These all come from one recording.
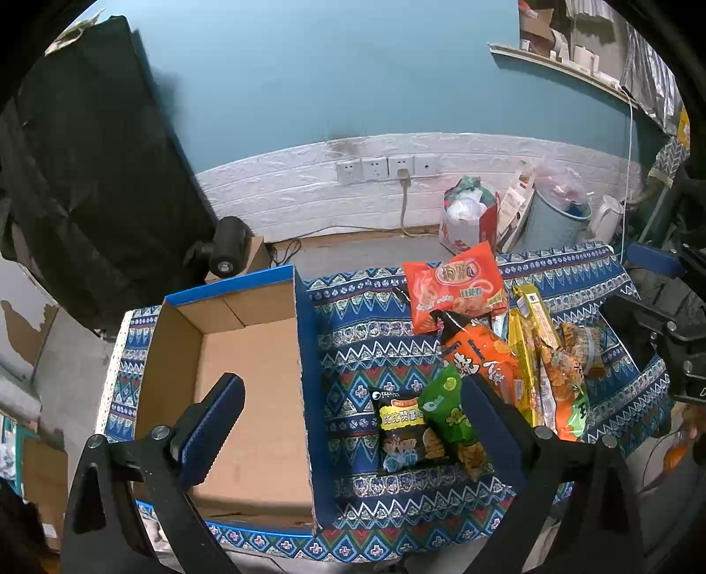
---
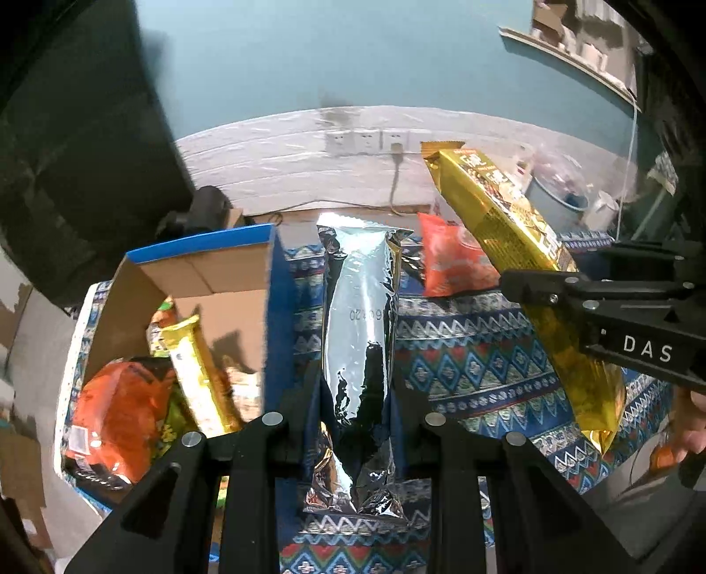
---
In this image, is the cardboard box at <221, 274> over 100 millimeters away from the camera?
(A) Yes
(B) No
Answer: (A)
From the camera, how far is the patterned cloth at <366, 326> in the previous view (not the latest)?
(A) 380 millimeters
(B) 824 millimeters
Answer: (A)
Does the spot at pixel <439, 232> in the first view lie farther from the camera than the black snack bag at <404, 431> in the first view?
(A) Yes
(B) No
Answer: (A)
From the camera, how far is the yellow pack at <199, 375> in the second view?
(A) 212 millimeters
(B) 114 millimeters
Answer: (A)
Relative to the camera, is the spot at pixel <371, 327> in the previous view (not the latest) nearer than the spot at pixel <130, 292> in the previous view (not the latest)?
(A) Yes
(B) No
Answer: (A)
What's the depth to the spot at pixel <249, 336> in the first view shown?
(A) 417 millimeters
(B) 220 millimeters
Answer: (A)
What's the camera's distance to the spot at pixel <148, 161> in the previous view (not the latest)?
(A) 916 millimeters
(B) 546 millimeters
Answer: (B)
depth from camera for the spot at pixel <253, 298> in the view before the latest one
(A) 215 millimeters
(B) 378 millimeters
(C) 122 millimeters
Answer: (B)
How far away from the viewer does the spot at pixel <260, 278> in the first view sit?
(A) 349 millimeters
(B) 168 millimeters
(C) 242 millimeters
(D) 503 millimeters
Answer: (A)
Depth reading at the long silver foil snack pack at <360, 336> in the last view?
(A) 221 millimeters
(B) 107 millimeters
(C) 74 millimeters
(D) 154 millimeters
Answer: (B)
